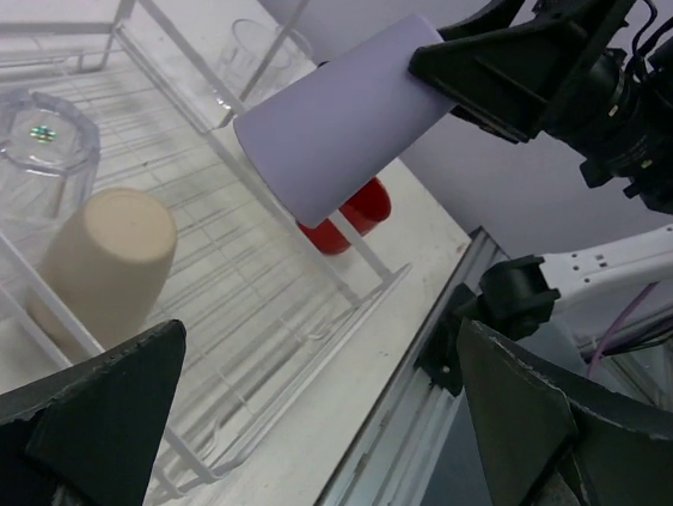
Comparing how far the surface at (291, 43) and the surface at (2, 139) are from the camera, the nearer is the surface at (2, 139).
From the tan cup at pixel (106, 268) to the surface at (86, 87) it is 33.5 centimeters.
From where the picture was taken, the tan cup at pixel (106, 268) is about 25.9 centimeters away.
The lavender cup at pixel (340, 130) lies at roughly 26.6 centimeters from the camera.
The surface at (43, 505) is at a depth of 8.1 centimeters.
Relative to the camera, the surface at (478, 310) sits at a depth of 58.3 centimeters.
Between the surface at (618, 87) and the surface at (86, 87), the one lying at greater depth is the surface at (86, 87).
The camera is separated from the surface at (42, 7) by 52.6 centimeters.
